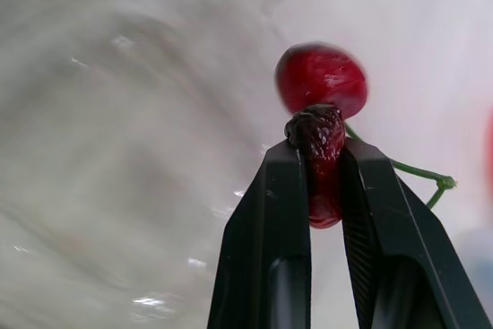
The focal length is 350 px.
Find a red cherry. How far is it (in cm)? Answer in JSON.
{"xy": [315, 73], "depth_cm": 9.7}
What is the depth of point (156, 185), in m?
0.18
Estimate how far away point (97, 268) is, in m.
0.16
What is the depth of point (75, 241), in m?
0.15
